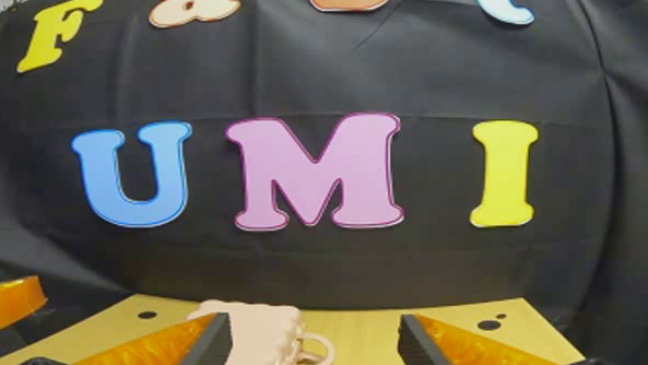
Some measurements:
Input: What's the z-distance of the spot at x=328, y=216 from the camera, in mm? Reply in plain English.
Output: The spot at x=328, y=216 lies at roughly 773 mm from the camera.
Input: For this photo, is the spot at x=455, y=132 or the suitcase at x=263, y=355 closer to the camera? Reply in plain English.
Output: Comparing the spot at x=455, y=132 with the suitcase at x=263, y=355, the nearer to the camera is the suitcase at x=263, y=355.
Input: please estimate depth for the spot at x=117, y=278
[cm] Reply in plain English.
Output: From the viewpoint of this photo, the spot at x=117, y=278 is 81.0 cm away.
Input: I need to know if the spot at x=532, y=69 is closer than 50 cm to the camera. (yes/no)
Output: No.
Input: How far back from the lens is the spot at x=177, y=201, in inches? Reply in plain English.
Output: From the lens, the spot at x=177, y=201 is about 30.2 in away.
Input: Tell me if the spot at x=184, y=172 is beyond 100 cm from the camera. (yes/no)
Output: No.
